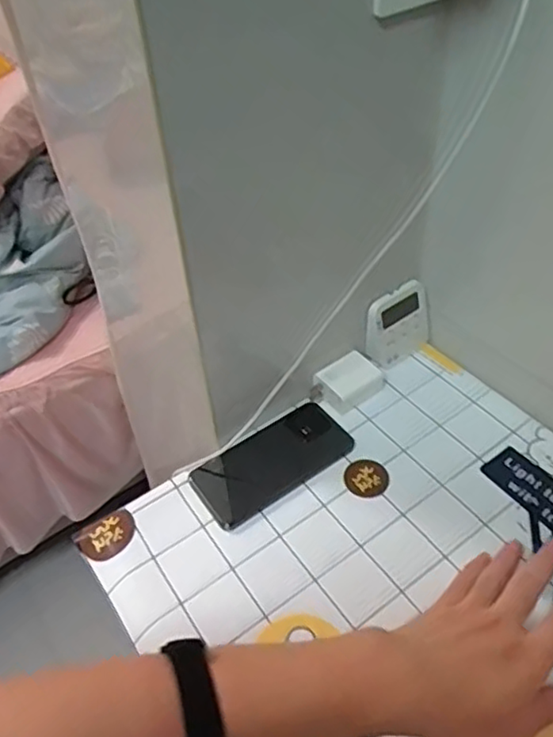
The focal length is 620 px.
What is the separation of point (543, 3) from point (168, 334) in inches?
34.42

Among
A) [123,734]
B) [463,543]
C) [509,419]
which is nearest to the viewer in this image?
[123,734]

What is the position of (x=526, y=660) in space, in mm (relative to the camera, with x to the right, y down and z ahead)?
(161, 188, 421)

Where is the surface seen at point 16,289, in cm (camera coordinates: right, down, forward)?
(-46.9, -14.3, 109.0)

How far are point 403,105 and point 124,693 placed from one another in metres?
0.500

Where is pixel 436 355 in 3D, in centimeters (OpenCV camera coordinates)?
(17.6, -1.6, 68.6)

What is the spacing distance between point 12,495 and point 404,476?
0.794 meters

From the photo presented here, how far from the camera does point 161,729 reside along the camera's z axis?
33.6 centimetres

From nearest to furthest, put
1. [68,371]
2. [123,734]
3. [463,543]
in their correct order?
[123,734] → [463,543] → [68,371]

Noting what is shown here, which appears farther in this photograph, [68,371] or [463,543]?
[68,371]

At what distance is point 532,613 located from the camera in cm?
47.3

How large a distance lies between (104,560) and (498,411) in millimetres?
401

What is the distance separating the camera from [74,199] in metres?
1.111

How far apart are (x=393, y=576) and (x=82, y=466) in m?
0.775

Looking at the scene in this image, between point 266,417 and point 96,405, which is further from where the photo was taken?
point 96,405

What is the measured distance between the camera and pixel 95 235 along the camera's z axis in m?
1.222

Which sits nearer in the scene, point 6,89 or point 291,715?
point 291,715

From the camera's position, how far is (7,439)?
40.37 inches

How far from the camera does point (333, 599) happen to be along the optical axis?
0.509 meters

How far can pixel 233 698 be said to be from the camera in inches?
13.52

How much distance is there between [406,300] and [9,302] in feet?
2.465

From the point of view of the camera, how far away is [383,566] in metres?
0.526

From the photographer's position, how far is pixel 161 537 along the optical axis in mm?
547
